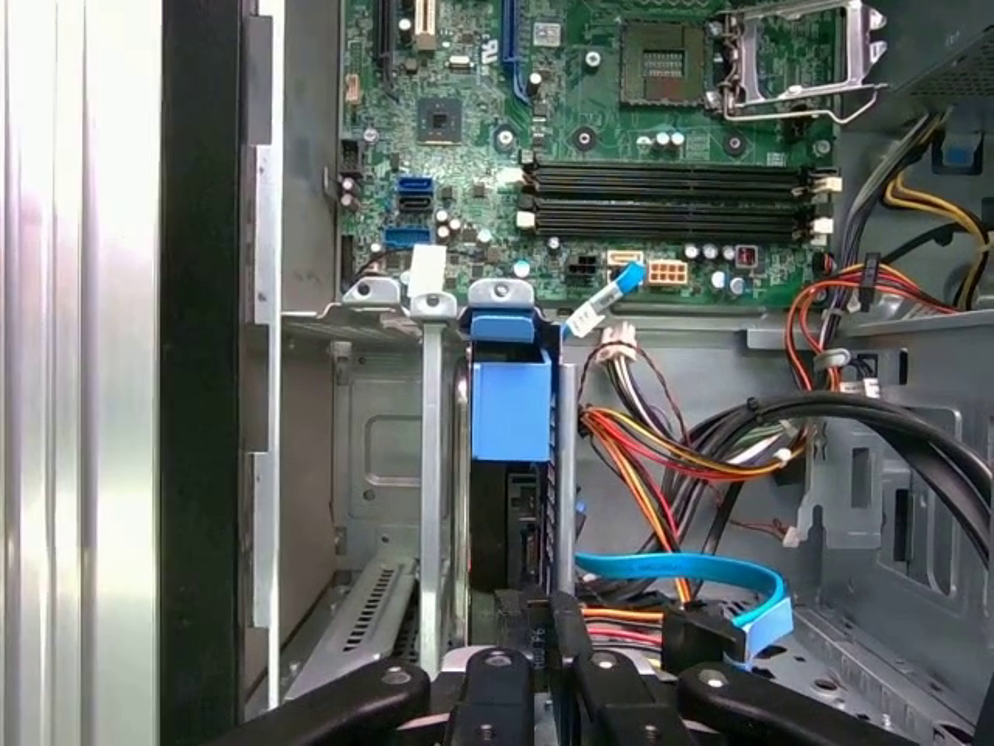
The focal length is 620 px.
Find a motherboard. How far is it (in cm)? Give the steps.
Location: (539, 139)
Edges: (339, 155), (831, 155)
Span in pixels = 831 - 339 = 492 px
Actual span ~ 24.4 cm
Distance = focal length * actual span / span in pixels = 620 * 24.4 / 492 = 30.7 cm
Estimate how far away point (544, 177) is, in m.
0.295
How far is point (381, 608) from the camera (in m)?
0.249
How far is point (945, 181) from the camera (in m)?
0.315
